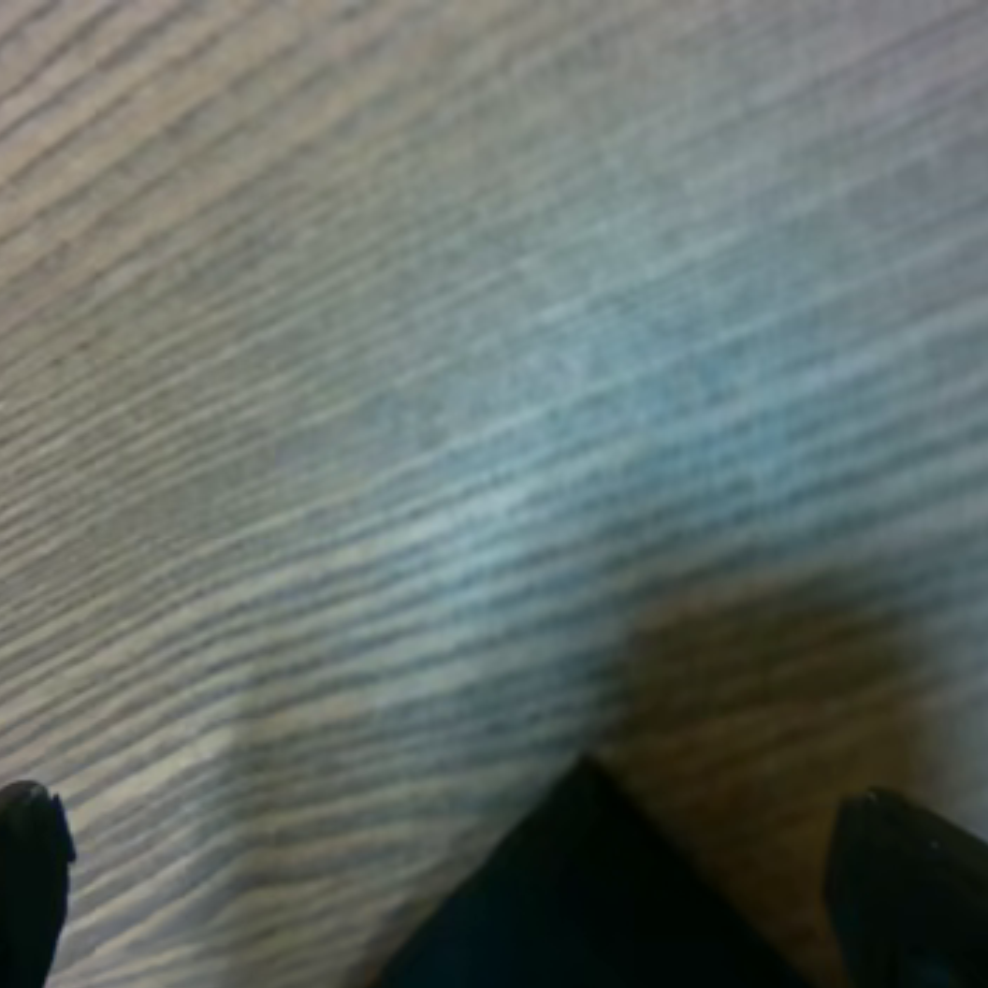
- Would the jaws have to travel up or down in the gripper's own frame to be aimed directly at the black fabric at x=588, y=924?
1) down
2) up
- 1) down
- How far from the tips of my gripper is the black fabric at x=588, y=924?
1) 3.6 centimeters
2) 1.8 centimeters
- 1) 3.6 centimeters
